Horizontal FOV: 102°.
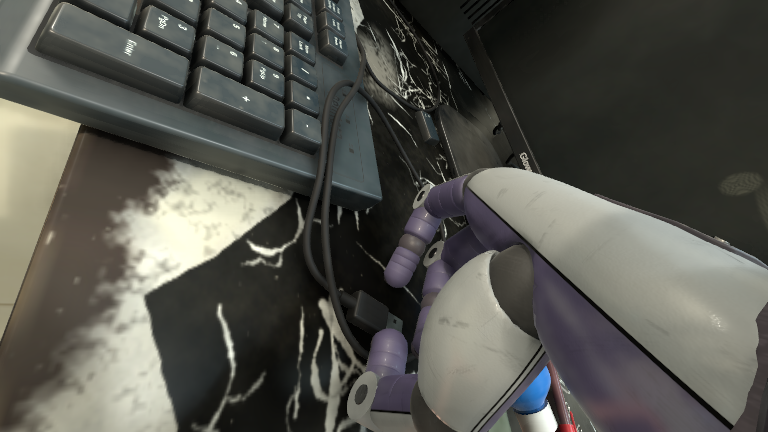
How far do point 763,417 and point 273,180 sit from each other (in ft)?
0.497

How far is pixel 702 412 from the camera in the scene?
41mm

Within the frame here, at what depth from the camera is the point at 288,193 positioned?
161mm

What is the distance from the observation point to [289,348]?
0.419ft

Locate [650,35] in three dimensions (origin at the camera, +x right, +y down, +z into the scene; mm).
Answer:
(245, -166, 289)

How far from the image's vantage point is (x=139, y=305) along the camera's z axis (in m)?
0.099

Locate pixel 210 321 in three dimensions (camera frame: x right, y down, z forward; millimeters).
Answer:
(-61, 37, 111)

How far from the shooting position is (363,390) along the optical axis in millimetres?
127

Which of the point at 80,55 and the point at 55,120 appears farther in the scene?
the point at 55,120

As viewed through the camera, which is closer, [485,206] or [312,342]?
[485,206]

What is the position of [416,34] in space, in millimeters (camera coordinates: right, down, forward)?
(47, -262, 455)

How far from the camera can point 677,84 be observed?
270mm

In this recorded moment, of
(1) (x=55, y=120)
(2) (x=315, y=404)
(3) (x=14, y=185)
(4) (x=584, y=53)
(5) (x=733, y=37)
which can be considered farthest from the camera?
(1) (x=55, y=120)

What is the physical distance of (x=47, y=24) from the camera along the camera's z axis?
0.304ft

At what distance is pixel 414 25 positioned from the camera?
46.7cm

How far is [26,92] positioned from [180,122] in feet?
0.123

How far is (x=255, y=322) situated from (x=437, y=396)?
73 millimetres

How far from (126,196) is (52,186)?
905 mm

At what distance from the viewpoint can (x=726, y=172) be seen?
0.787 feet

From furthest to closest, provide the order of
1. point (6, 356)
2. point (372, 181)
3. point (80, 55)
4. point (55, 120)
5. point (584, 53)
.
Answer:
point (55, 120), point (584, 53), point (372, 181), point (80, 55), point (6, 356)

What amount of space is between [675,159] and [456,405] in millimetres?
300

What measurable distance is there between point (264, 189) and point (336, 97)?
76 millimetres

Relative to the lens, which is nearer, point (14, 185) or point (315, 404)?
point (315, 404)
